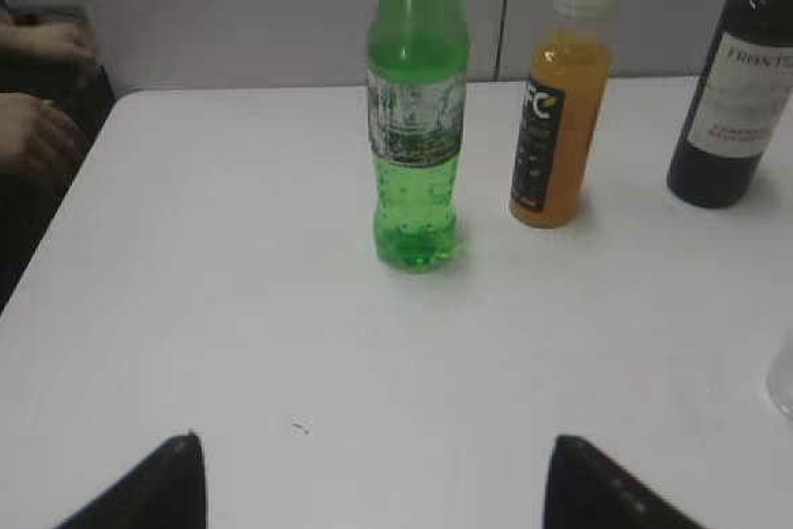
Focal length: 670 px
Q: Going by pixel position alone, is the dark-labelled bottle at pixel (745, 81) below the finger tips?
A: no
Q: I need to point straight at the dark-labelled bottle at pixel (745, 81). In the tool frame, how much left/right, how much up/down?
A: 23.8 cm to the right / 5.8 cm up
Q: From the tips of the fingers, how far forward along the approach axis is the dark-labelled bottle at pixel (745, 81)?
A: 34.9 cm
